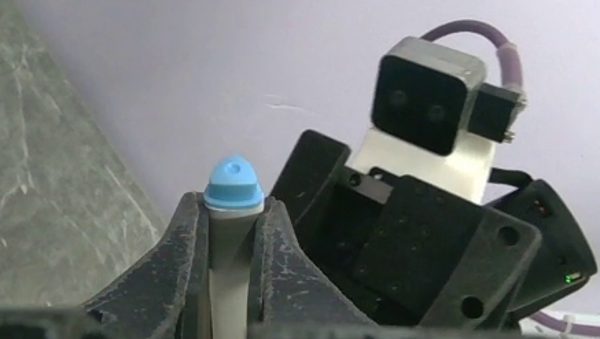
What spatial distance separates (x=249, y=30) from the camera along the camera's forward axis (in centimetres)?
75.5

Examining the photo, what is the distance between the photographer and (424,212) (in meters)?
0.245

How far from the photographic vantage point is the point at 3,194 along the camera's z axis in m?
0.534

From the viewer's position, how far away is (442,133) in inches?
10.29

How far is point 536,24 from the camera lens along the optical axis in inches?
27.50

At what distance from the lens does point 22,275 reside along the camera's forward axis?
501mm

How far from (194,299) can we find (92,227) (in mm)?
579

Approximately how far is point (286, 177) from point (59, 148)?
0.478 metres

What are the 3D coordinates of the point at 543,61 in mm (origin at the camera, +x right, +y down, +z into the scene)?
(285, -128, 706)

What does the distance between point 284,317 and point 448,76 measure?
19.1 cm

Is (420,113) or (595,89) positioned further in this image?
(595,89)

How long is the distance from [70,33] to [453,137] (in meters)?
0.686

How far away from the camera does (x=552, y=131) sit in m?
0.722

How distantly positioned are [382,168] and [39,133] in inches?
19.07

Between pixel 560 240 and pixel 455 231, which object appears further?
pixel 560 240

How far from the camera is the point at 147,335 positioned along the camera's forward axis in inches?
2.69

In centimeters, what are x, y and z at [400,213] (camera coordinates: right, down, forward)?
(4.1, 1.8, 24.8)

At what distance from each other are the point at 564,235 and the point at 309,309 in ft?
0.840

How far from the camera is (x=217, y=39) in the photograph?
0.764 meters

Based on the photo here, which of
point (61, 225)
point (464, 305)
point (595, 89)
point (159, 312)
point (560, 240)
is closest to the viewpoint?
point (159, 312)

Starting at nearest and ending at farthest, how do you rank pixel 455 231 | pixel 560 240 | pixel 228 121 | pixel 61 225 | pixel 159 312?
pixel 159 312 < pixel 455 231 < pixel 560 240 < pixel 61 225 < pixel 228 121

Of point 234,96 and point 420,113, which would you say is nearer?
point 420,113

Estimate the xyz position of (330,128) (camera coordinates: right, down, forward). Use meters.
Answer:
(0.037, -0.053, 0.760)
